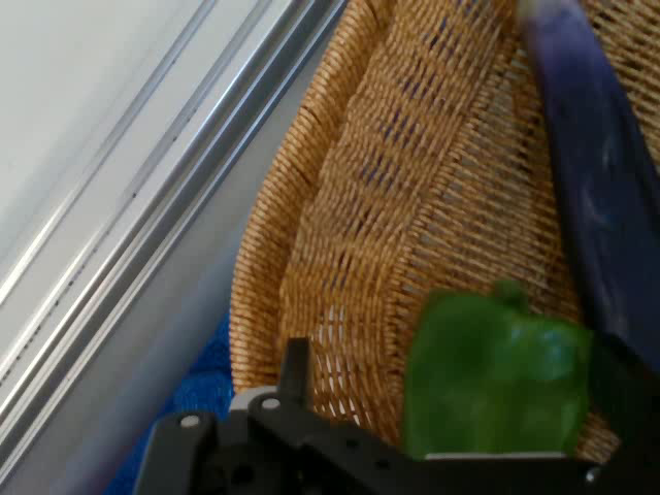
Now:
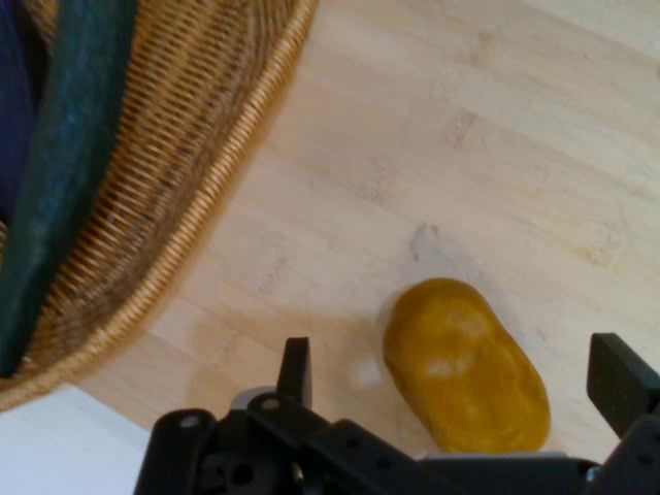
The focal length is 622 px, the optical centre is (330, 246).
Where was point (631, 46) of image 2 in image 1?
out of view
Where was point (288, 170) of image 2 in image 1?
out of view
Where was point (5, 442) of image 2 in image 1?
out of view
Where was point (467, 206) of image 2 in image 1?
out of view
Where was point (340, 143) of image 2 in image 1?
out of view
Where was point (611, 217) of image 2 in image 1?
out of view
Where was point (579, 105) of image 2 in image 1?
out of view
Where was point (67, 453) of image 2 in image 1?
out of view
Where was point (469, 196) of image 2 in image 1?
out of view
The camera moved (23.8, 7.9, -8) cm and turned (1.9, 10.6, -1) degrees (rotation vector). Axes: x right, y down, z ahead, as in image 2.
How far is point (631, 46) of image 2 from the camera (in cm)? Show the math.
Same point in image 1: out of view, so can't triangulate
Depth by eye ≈ 34.3 cm
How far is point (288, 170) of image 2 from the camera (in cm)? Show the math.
Same point in image 1: out of view, so can't triangulate
Depth by eye ≈ 36.0 cm
